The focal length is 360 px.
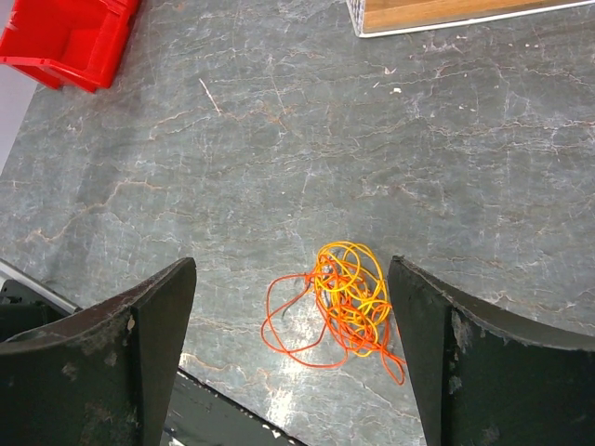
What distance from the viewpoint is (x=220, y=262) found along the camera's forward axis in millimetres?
402

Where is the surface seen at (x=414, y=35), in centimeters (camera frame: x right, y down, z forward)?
(12.1, -19.2, 36.8)

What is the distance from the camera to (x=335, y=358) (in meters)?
0.335

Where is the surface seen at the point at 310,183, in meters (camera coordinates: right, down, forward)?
(0.015, -0.042, 0.379)

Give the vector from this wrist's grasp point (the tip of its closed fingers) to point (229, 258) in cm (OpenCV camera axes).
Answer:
(-7.1, 2.0, 24.9)

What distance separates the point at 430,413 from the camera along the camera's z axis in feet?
0.347

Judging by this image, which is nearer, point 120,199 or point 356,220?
point 356,220

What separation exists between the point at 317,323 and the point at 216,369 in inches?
4.84

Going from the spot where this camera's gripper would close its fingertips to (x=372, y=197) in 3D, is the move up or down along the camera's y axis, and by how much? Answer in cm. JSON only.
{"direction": "up", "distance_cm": 4.3}

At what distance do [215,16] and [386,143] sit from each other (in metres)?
0.305

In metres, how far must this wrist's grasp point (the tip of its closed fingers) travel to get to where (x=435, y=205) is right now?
0.223

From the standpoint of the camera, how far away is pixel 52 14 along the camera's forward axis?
1.835 ft

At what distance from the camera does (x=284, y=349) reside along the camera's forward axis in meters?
0.355

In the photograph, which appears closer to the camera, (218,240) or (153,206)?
(218,240)

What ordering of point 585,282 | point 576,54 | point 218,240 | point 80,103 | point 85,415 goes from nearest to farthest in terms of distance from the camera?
1. point 85,415
2. point 585,282
3. point 576,54
4. point 218,240
5. point 80,103

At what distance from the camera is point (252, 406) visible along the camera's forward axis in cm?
35.6

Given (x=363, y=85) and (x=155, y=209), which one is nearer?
(x=363, y=85)

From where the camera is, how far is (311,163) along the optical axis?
0.383 meters

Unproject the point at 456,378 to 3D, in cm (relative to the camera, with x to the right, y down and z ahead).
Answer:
(4.0, 3.9, 9.0)

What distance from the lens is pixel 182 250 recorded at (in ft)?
1.394

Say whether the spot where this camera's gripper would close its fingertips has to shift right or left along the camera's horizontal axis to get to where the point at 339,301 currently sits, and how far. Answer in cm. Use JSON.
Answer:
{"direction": "right", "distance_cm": 3.9}

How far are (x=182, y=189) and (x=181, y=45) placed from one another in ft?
0.688

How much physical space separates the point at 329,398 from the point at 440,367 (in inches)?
10.26

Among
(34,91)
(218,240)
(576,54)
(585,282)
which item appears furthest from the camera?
(34,91)

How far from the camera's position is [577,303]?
0.900ft

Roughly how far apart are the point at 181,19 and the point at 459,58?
0.377 metres

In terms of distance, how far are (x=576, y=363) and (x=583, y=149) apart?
12.59 inches
